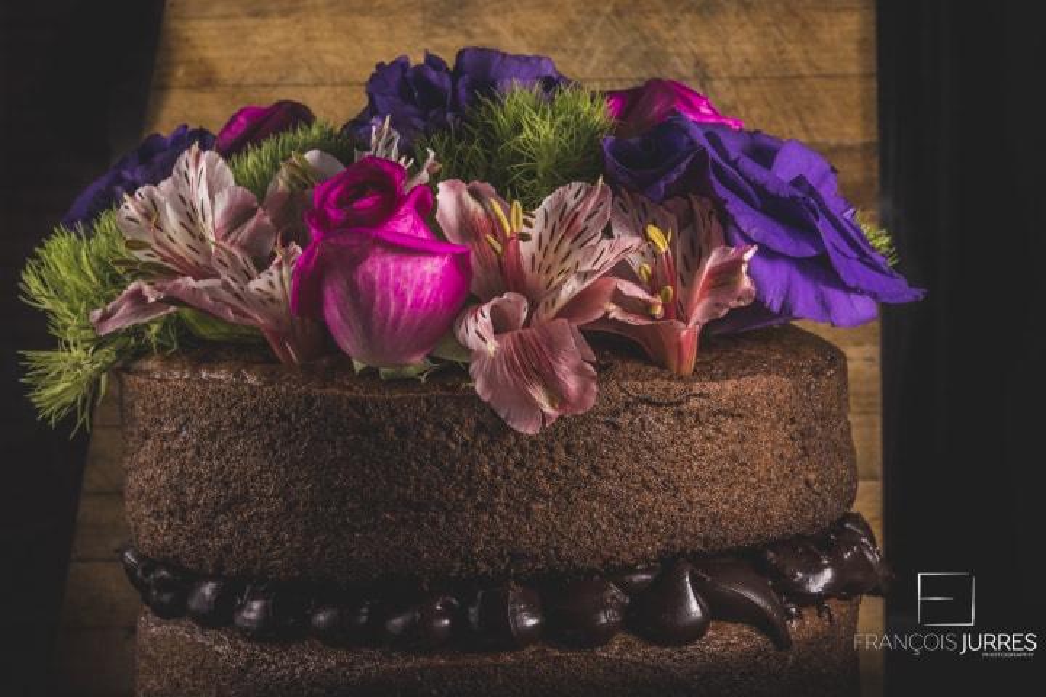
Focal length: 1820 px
<question>How long is it, the flower crown on cake at column 451, row 237?</question>
<answer>Around 0.183 metres, longest side.</answer>
<question>how long is the thing, the dark chocolate frosting at column 539, row 600</question>
<answer>Best guess, 0.156 metres.</answer>
<question>Quick question, how long is the chocolate cake layer at column 475, row 472?</question>
<answer>It comes to about 0.154 metres.</answer>
